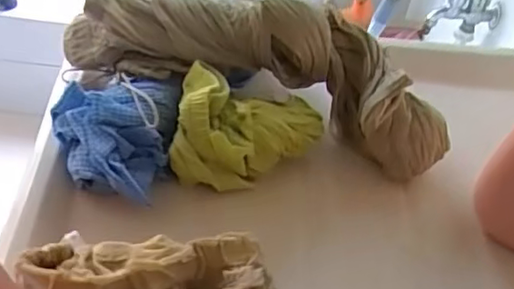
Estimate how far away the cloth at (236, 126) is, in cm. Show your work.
Edge pixels: (182, 83), (323, 131)
Physical size ~ 13.1 cm
Apparent size = sqrt((323 - 182)**2 + (131 - 83)**2) = 149 px
Focal length ~ 590 px
Depth = focal length * physical size / apparent size = 590 * 13.1 / 149 = 51.9 cm
